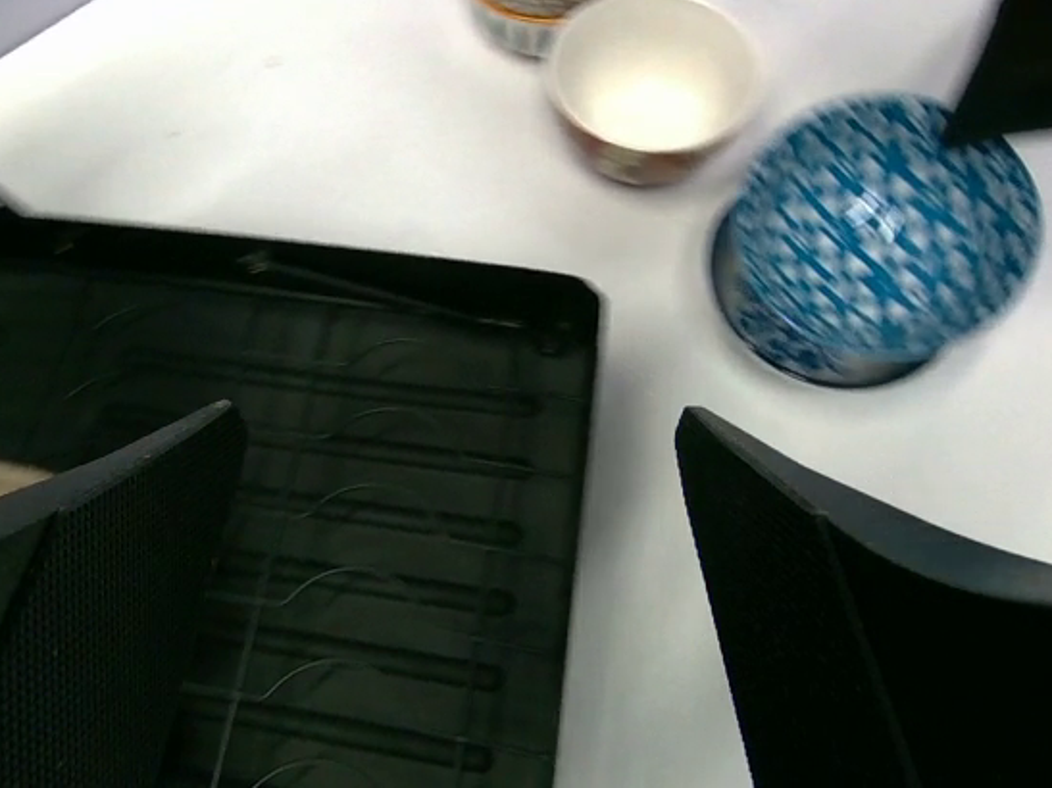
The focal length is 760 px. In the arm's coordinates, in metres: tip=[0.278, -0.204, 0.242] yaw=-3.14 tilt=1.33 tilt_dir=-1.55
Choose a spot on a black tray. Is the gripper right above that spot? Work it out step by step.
Black tray: pixel (385, 619)
Spot straight below the gripper: (495, 573)
Gap right in the picture ≈ -0.048 m
Gap up in the picture ≈ -0.020 m
Picture right, in the arm's axes = (cos(yaw), sin(yaw)) = (cos(-3.14), sin(-3.14)) = (-1.000, -0.002)
Picture up, in the arm's axes = (-sin(yaw), cos(yaw)) = (0.002, -1.000)
Move = gap right × picture right + gap up × picture up = -0.048 × (-1.000, -0.002) + (-0.020) × (0.002, -1.000) = (0.048, 0.020) m
New position = tip + move = (0.278, -0.204) + (0.048, 0.020) = (0.326, -0.184) m
Length of the move = √(0.048² + 0.020²) = 0.052 m
Lined up (within 0.02 m)? 0.052 ≥ 0.02, so no
